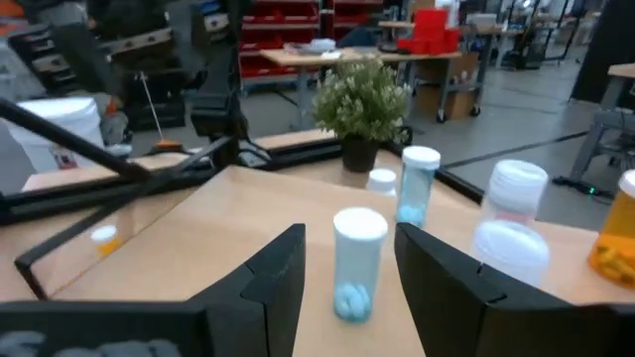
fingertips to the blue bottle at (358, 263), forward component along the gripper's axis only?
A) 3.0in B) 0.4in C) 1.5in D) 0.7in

C

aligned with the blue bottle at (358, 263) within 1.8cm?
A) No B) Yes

A

